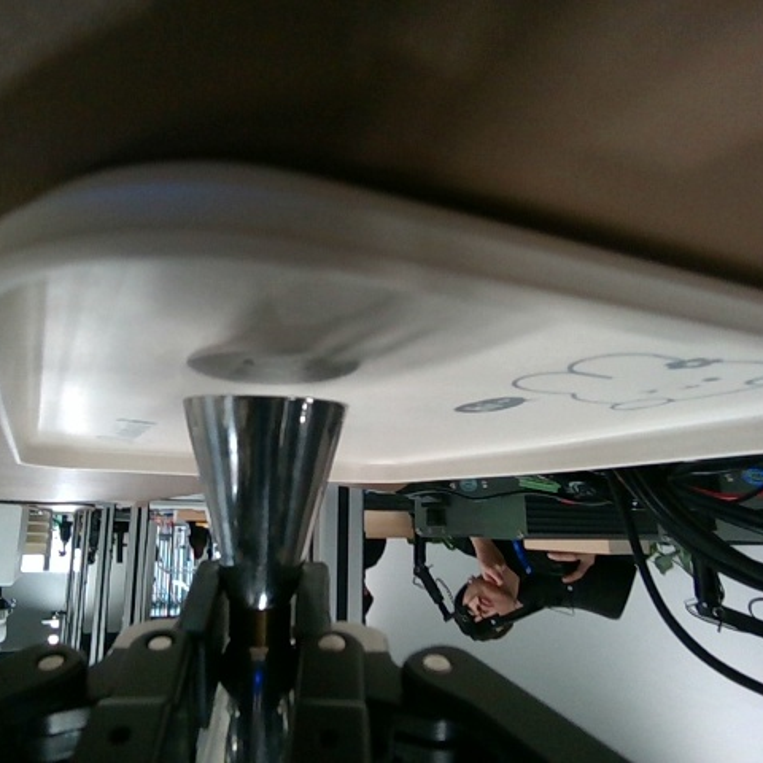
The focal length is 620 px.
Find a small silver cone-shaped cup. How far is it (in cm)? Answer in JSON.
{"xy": [264, 449], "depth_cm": 13.5}
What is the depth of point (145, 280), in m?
0.08
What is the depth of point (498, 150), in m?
0.07
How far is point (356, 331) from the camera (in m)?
0.11
